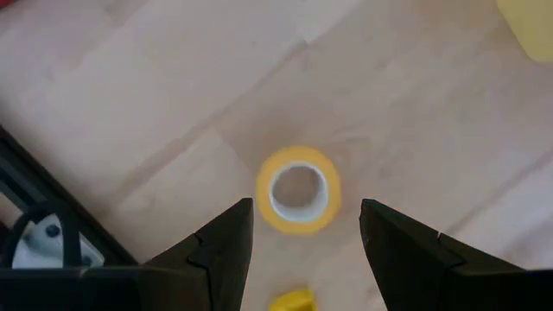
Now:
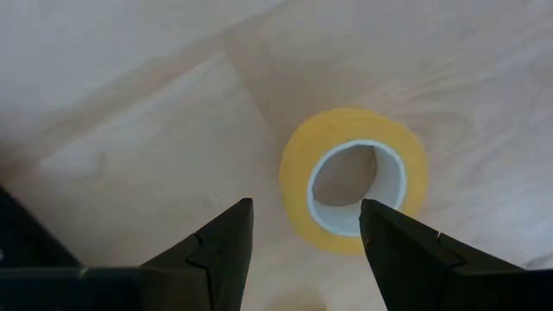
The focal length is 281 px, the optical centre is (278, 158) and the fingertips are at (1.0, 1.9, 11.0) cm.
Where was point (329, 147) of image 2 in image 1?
[277, 166]
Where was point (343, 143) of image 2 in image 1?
[286, 164]
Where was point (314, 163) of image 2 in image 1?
[270, 178]
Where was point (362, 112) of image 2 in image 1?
[299, 146]
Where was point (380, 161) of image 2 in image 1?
[315, 176]
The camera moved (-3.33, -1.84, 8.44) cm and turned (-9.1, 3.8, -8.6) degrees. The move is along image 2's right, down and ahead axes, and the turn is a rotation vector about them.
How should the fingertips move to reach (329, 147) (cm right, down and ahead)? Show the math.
Same point in image 1: (277, 166)
Lens distortion: small
With the camera's turn undone = (277, 166) rotated by (9.1, -3.8, 8.6) degrees = (260, 120)
Disparity in x = 260 - 329 = -69 px
Pixels from centre = 260 - 278 = -18 px
Depth = (focal length * move right - pixels from centre * move ahead) / disparity = (281 * (-3.33) - (-18) * 8.44) / (-69) = (-935.73 - (-151.92)) / (-69) = -783.81 / (-69) = 11.4 cm
Right of the camera = (x - centre x) * depth / focal length = (329 - 278) * 11.4 / 281 = 2.1 cm
Down from the camera = (y - centre y) * depth / focal length = (147 - 158) * 11.4 / 281 = -0.4 cm
Offset = (right, down, depth) - fingertips = (2.1, -0.4, 11.4) - (1.0, 1.9, 11.0) = (1.1, -2.3, 0.4) cm
Between the fingers? no
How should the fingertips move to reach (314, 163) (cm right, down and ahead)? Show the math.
Same point in image 1: (270, 178)
Lens distortion: small
With the camera's turn undone = (270, 178) rotated by (9.1, -3.8, 8.6) degrees = (252, 131)
Disparity in x = 252 - 314 = -62 px
Pixels from centre = 252 - 278 = -26 px
Depth = (focal length * move right - pixels from centre * move ahead) / disparity = (281 * (-3.33) - (-26) * 8.44) / (-62) = (-935.73 - (-219.44)) / (-62) = -716.29 / (-62) = 11.6 cm
Right of the camera = (x - centre x) * depth / focal length = (314 - 278) * 11.6 / 281 = 1.5 cm
Down from the camera = (y - centre y) * depth / focal length = (163 - 158) * 11.6 / 281 = 0.2 cm
Offset = (right, down, depth) - fingertips = (1.5, 0.2, 11.6) - (1.0, 1.9, 11.0) = (0.5, -1.7, 0.6) cm
Between the fingers? maybe
